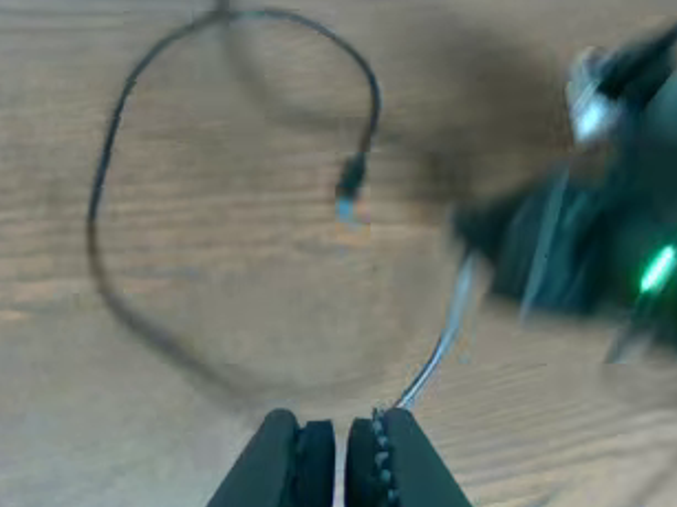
Seen from the camera, the spot at pixel [415, 340] lies at a depth of 474 mm.
The distance between the lens and the spot at pixel [583, 380] is 488 mm.
The spot at pixel [625, 217] lies at roughly 298 mm from the camera.
Measured from the camera, the spot at pixel [135, 142] is 476 mm away.
The distance from the camera to the spot at pixel [395, 1] comes out to 546 mm.
Comparing the spot at pixel [12, 294] and the spot at pixel [345, 93], the more distant object is the spot at pixel [345, 93].
The spot at pixel [415, 340] and the spot at pixel [625, 217] sit about 202 mm from each other.
Between the spot at pixel [12, 294] and the spot at pixel [345, 93], the distance is 259 mm.
